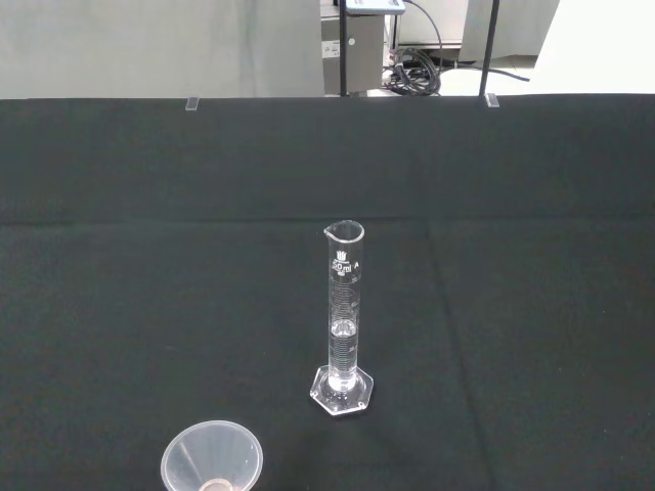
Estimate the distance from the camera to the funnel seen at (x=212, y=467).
Roughly 41.8 centimeters.
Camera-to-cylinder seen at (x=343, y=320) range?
Maybe 52.8 centimeters.
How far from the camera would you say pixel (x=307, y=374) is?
61.6 centimeters.
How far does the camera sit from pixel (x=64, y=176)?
Close to 87.0 centimeters.
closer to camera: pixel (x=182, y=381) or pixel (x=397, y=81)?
Should be pixel (x=182, y=381).
